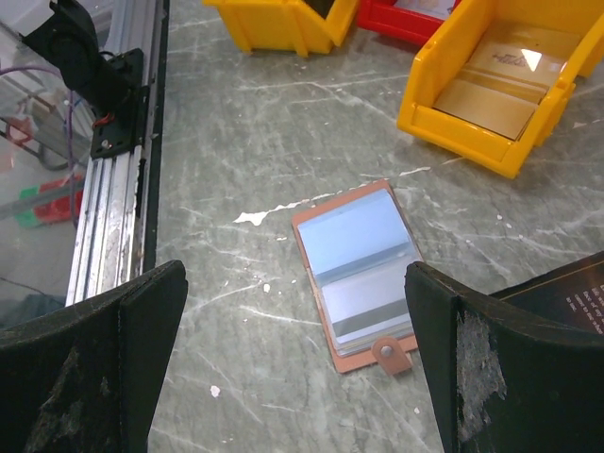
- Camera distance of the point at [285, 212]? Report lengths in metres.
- 0.398 metres.
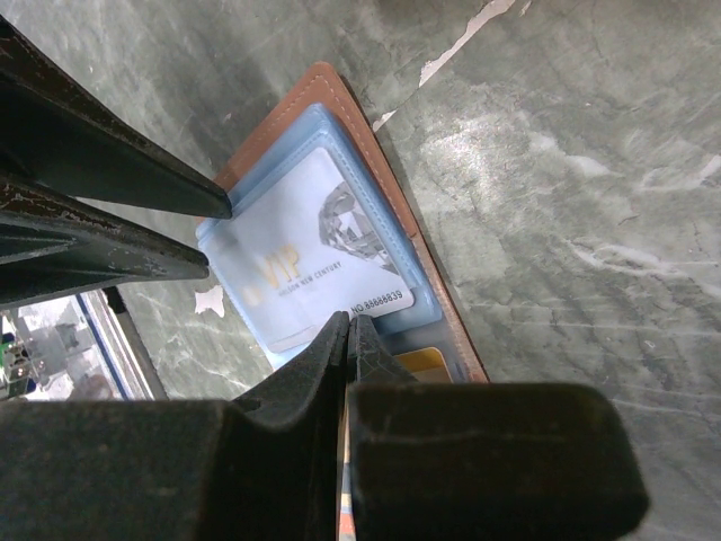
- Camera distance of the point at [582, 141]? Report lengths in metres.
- 0.096 metres.
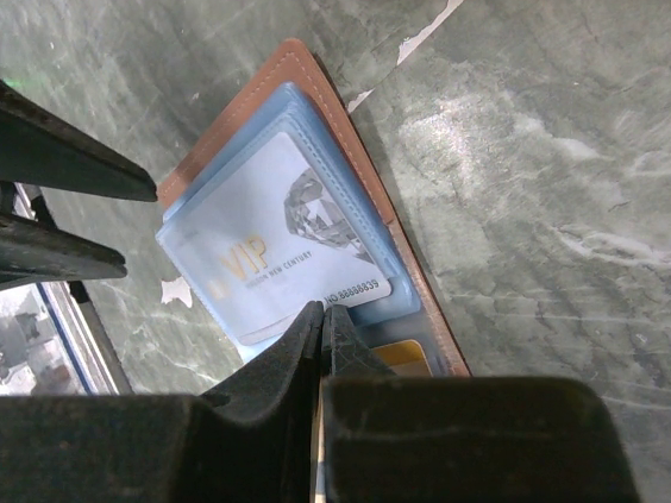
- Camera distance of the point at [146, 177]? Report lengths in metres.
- 0.149 metres.
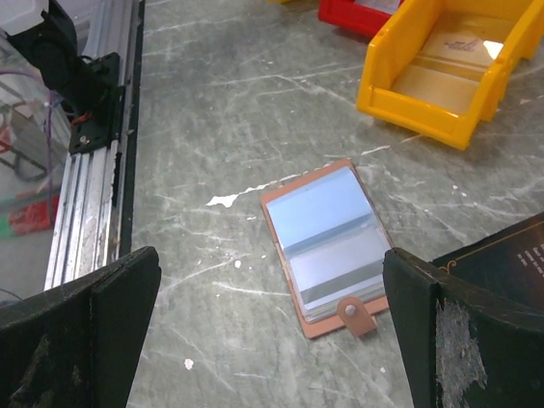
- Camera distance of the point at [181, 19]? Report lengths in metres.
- 0.649 metres.
